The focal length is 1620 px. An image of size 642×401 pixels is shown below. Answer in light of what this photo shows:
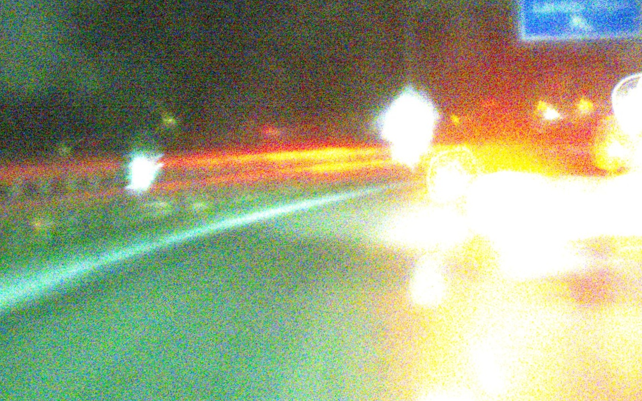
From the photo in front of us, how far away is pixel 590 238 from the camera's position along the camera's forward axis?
48.4 feet

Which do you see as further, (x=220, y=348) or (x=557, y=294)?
(x=557, y=294)

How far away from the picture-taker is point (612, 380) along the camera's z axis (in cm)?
1065

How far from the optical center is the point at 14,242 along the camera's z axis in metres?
19.6

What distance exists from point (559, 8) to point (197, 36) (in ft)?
77.3

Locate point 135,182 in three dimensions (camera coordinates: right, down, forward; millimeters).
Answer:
(-3024, -298, 26412)

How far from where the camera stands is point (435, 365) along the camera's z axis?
35.2ft

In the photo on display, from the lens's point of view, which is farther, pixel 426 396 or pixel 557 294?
pixel 557 294

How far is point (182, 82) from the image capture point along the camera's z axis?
161 ft

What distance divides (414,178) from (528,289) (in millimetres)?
47344

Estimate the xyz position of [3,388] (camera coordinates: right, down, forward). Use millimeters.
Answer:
(-1912, 1129, 9811)

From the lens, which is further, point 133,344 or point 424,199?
point 424,199

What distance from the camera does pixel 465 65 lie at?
202 ft

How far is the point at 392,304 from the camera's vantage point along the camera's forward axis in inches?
599

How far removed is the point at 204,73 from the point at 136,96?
963 cm

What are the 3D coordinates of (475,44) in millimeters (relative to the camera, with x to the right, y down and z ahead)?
(5865, -5873, 61466)

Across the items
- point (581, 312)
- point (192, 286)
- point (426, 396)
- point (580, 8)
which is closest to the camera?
point (426, 396)

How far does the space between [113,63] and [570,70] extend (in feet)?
82.8

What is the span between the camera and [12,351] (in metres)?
11.4

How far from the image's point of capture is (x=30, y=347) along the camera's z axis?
1160cm

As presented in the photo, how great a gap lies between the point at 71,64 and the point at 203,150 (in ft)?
32.8

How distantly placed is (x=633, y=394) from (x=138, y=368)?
3.22 meters

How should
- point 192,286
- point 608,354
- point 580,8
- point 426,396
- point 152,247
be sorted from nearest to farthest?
point 426,396, point 608,354, point 192,286, point 152,247, point 580,8
